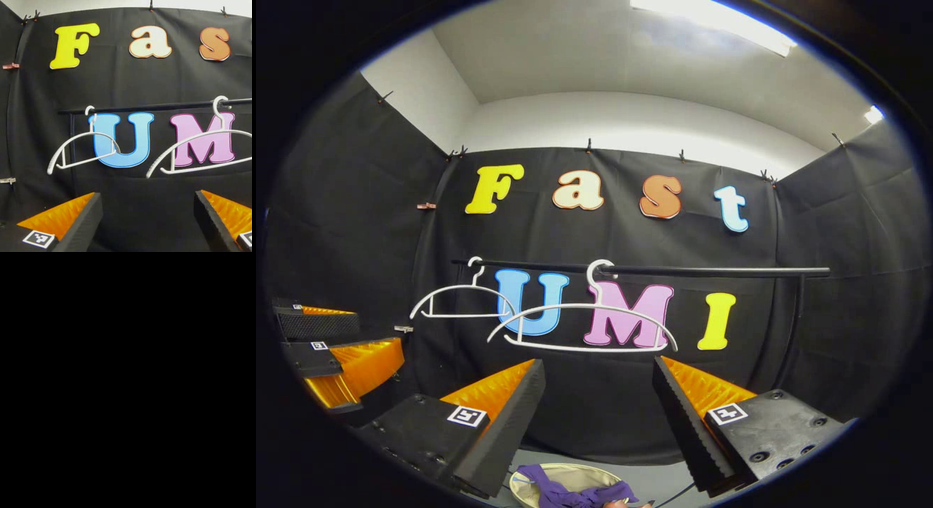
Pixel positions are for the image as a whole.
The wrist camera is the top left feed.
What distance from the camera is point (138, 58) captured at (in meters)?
0.949

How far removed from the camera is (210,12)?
92.6 centimetres

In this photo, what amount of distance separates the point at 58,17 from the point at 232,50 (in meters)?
1.131

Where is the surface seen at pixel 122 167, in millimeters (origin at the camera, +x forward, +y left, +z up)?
(910, 22, -233)

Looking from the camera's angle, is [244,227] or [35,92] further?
[35,92]

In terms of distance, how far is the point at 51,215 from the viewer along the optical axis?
4.55 inches

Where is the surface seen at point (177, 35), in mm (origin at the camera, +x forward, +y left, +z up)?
(939, -286, 589)

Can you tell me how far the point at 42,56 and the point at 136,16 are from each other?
2.046 ft

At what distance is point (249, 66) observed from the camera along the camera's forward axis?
0.898m

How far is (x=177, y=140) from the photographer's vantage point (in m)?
0.903

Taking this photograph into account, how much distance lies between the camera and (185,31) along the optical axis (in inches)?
36.83

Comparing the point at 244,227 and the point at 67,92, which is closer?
the point at 244,227

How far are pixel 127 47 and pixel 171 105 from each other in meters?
0.639

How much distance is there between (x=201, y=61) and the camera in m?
0.923

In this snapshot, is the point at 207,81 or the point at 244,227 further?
the point at 207,81

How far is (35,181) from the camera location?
37.16 inches

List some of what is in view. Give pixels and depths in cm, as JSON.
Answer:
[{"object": "black rail", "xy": [206, 103], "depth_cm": 44.1}]

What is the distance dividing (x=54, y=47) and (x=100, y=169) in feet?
2.656
